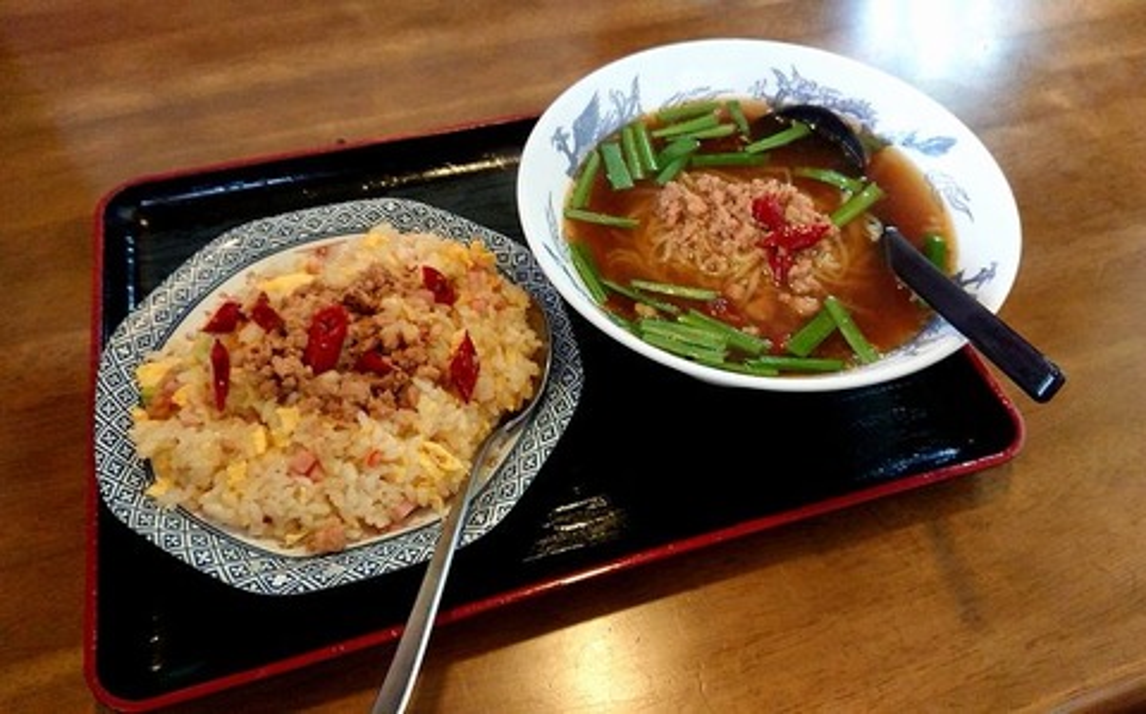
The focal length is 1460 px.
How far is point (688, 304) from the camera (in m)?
0.654
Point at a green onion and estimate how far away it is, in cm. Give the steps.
Position in the image: (798, 364)
Edges: (748, 361), (843, 366)
Apparent span = sqrt((843 - 748)^2 + (366 - 361)^2) = 95 px
Actual span ≈ 4.1 cm
Distance = focal length * actual span / apparent span = 1460 * 4.1 / 95 = 63.0 cm
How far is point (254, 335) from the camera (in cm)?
61.7
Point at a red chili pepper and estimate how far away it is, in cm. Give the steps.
Position in the image: (784, 235)
Edges: (762, 197), (793, 261)
Apparent span = sqrt((793 - 762)^2 + (261 - 197)^2) = 71 px
Actual span ≈ 3.3 cm
Distance = focal length * actual span / apparent span = 1460 * 3.3 / 71 = 67.9 cm
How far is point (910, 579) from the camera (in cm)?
60.5
